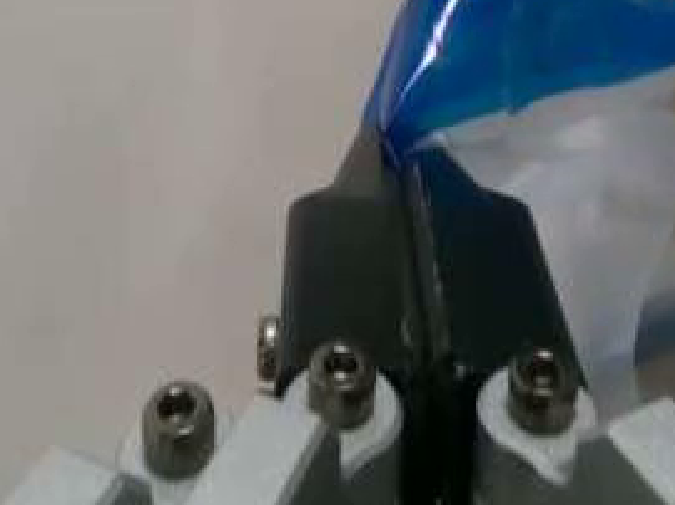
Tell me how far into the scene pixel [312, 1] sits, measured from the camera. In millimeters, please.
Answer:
446 mm
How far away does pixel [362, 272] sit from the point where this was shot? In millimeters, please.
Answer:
108 mm
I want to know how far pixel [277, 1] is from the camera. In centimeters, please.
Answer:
43.0 cm
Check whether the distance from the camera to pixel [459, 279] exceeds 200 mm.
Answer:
nope
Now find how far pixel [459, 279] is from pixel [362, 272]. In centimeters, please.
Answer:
1.3 cm
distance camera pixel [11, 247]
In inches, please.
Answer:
14.0 in
